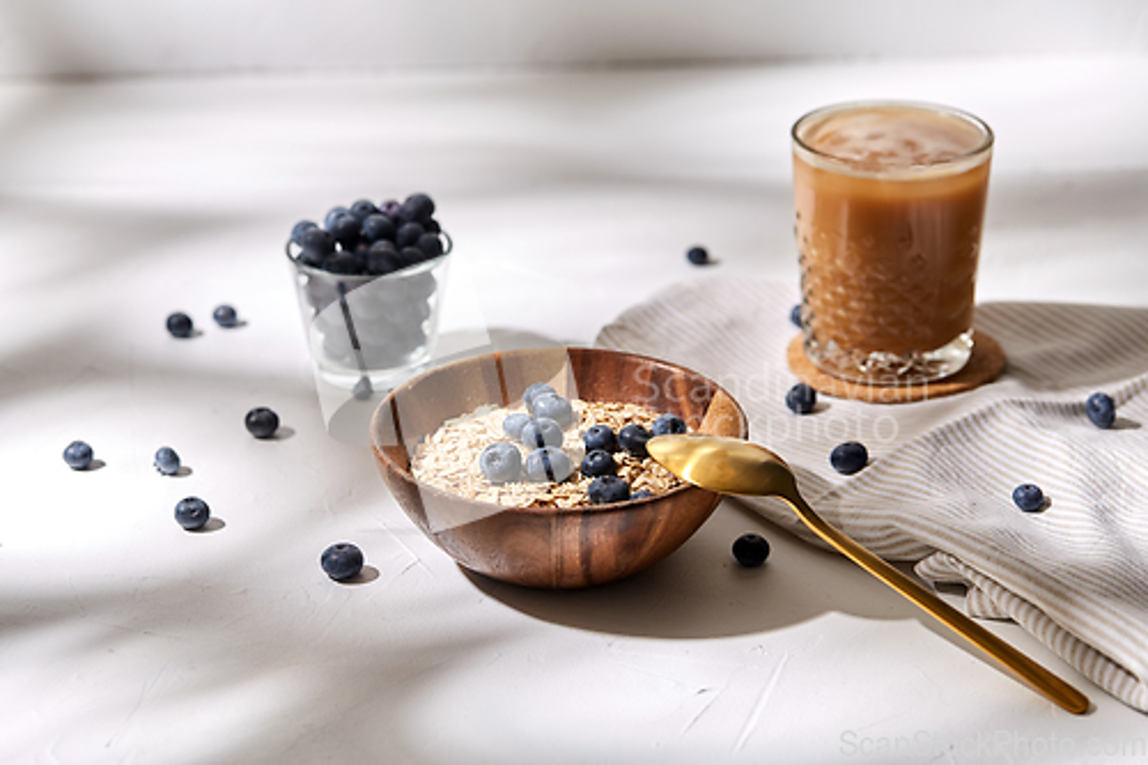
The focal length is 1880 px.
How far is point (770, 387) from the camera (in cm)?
81.8
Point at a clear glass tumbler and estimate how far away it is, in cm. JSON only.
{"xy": [889, 237], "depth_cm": 78.3}
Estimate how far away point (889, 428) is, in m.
0.777
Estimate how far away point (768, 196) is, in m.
1.060
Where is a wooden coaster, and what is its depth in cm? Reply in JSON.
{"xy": [908, 391], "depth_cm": 80.3}
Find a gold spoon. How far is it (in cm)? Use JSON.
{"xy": [784, 485], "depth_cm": 66.5}
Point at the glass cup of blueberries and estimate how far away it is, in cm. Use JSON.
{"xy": [370, 290], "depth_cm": 80.5}
